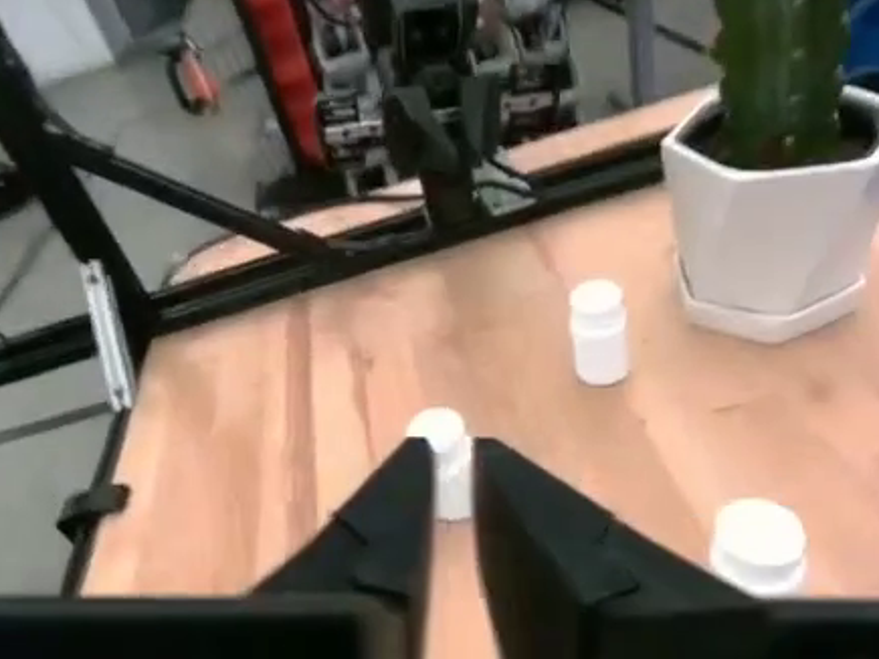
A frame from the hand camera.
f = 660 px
With depth measured from the camera, does `depth(the bottle near <599, 318>) < depth(the white cap near <760, 542>)` hold?
Answer: No.
If the gripper shifted slightly right, as seen from its camera, would its distance to the white cap near <760, 542> become larger or smaller?
Answer: Smaller.
In a horizontally flipped copy of this photo, which side would the white cap near <760, 542> be on compared with the bottle near <599, 318>, left or right?
Answer: Left.
Which of the gripper's sides, right or left, faces the bottle near <599, 318> from the wrist camera's view?
Answer: Right.
Trimming the image upward from its lower edge, which of the bottle near <599, 318> or the white cap near <760, 542> is the first to be trimmed off?
Answer: The white cap.
